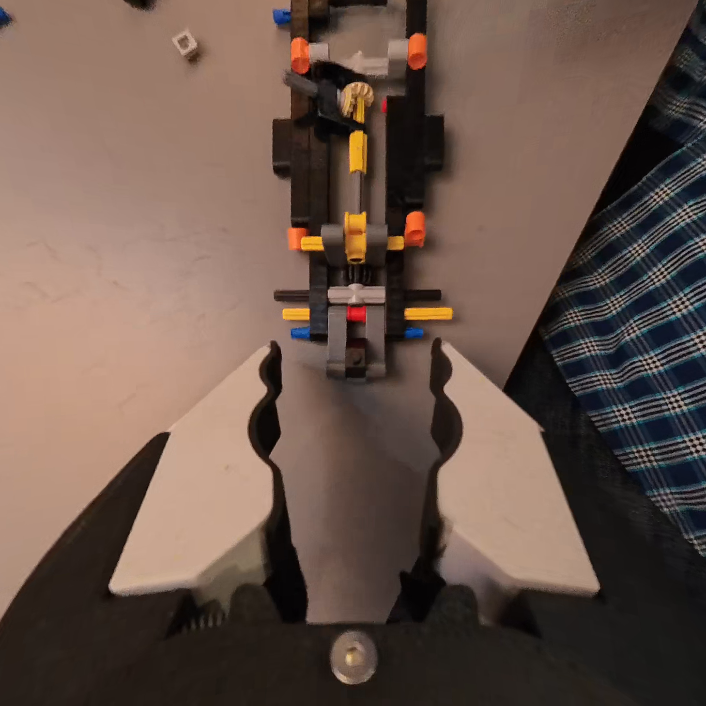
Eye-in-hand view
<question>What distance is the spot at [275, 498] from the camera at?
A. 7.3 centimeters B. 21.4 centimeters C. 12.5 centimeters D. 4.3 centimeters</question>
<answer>A</answer>
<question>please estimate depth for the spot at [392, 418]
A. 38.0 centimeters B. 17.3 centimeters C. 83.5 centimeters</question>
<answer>B</answer>
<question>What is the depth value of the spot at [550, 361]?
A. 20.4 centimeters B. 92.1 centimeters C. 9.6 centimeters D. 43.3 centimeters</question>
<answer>A</answer>
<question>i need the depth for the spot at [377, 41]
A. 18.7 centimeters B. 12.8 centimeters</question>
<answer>A</answer>
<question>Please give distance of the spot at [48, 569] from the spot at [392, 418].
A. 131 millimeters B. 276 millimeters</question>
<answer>A</answer>
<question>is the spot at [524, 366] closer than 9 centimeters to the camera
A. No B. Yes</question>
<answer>A</answer>
